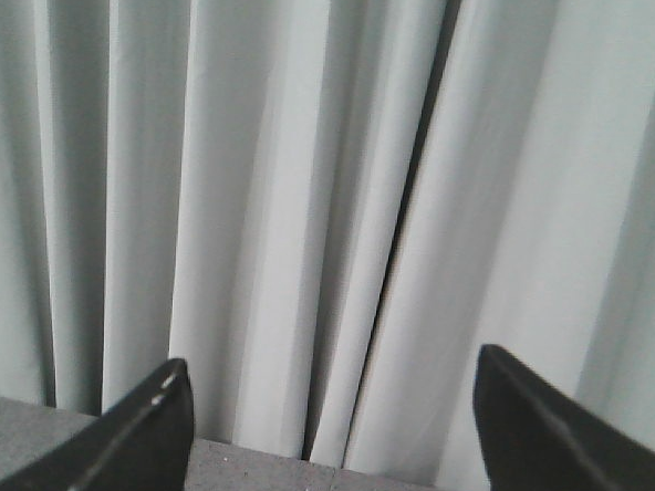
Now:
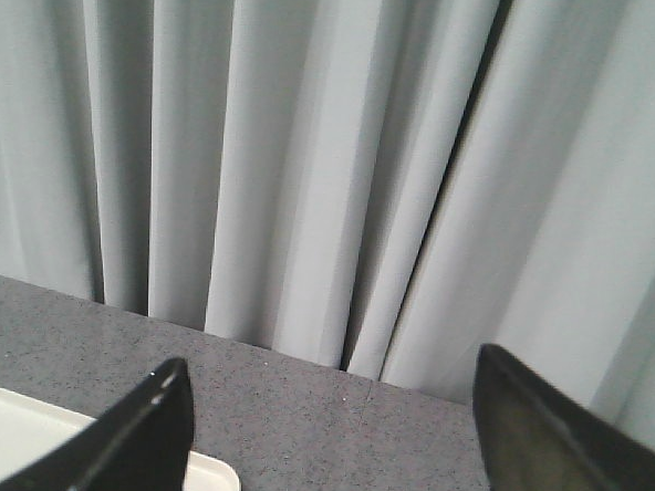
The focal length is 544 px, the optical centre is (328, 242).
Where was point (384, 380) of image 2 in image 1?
[347, 468]
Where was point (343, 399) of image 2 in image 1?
[306, 490]
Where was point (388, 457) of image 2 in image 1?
out of view
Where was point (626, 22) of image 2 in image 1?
[535, 118]
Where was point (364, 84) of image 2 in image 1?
[309, 179]
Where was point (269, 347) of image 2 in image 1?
[228, 441]
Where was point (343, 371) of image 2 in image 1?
[305, 460]
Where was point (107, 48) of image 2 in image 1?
[64, 155]
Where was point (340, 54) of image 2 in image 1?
[285, 154]
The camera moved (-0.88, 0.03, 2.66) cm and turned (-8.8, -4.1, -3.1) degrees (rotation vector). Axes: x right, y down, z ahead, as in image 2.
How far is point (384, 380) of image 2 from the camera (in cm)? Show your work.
Match in image 1: (347, 468)
Lens distortion: small
Corrected for the turn = (347, 468) rotated by (8.8, 4.1, 3.1) degrees = (375, 378)
Parallax in x = 375 - 384 = -9 px, too small to triangulate
Depth ≈ 68.3 cm
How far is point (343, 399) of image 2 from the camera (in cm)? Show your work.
Match in image 1: (306, 490)
Lens distortion: small
Corrected for the turn = (306, 490) rotated by (8.8, 4.1, 3.1) degrees = (335, 394)
Parallax in x = 335 - 343 = -8 px, too small to triangulate
Depth ≈ 63.9 cm
